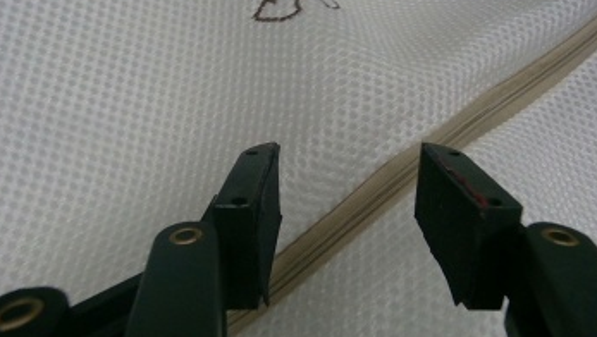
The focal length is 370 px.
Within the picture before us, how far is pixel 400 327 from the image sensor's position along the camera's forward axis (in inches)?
5.40

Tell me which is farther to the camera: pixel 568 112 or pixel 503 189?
pixel 568 112

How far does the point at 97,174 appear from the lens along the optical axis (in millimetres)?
151

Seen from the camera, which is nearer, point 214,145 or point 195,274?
point 195,274

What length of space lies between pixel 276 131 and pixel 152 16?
8.0 cm

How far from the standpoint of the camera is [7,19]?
155mm

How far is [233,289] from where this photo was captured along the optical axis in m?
0.078

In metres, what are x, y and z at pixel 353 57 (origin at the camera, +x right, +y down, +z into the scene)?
(0.025, -0.051, 0.168)

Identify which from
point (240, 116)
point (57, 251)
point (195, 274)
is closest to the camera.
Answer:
point (195, 274)

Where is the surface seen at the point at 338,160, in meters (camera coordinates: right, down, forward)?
(0.016, -0.003, 0.147)

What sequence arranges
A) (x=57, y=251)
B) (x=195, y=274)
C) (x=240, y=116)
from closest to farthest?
(x=195, y=274) < (x=57, y=251) < (x=240, y=116)

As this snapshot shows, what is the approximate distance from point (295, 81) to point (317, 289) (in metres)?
0.088

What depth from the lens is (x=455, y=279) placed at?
83mm

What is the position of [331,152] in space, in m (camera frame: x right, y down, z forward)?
(0.013, -0.007, 0.150)

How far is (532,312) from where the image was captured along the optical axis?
0.065 meters

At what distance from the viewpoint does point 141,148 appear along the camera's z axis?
0.157m

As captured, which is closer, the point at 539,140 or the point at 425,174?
the point at 425,174

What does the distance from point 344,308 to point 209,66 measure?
4.71 inches

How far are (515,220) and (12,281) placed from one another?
141mm

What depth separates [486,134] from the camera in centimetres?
17.6

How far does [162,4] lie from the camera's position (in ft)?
0.570

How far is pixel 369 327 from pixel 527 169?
0.108 meters

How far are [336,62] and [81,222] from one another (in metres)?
0.123
